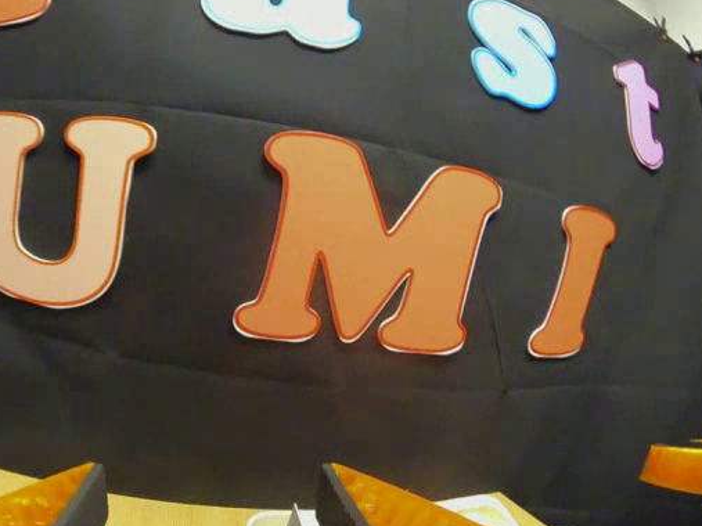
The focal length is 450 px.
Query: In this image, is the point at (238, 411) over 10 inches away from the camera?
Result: yes
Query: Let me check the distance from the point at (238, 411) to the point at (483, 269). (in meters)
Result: approximately 0.484 meters
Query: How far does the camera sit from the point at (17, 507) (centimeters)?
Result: approximately 8.0 centimeters
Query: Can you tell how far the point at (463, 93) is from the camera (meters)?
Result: approximately 0.708 meters
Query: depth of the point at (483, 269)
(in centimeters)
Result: approximately 74.7 centimeters
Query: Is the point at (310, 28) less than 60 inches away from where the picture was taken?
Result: yes
